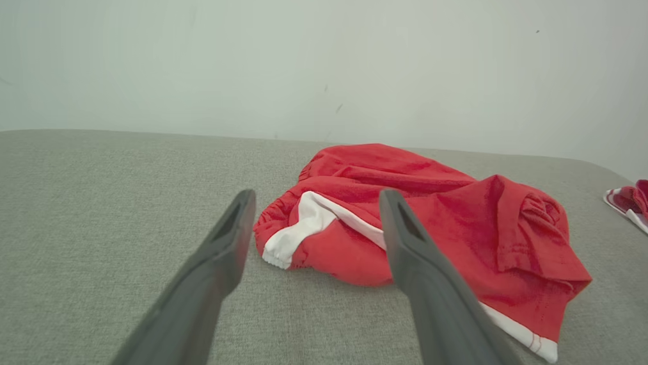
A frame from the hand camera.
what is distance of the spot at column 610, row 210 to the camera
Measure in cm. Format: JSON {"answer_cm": 40.2}
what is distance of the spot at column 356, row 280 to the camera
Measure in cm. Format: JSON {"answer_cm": 21.6}
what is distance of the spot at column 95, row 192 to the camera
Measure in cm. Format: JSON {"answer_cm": 27.2}
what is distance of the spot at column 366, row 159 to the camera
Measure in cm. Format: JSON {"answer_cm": 32.3}
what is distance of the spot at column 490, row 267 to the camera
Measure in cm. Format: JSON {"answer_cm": 23.7}
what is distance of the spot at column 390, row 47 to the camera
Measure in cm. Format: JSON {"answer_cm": 55.6}
